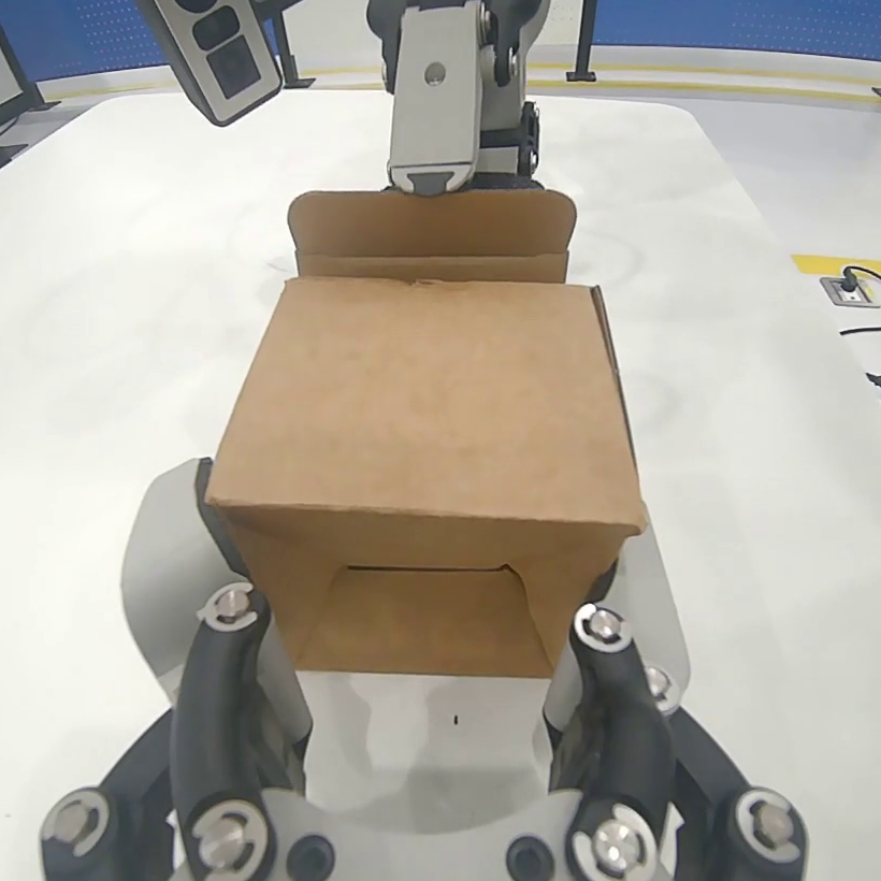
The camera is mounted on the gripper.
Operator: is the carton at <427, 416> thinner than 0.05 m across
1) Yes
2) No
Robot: 2)
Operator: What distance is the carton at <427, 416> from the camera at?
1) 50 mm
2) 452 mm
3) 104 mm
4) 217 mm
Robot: 3)
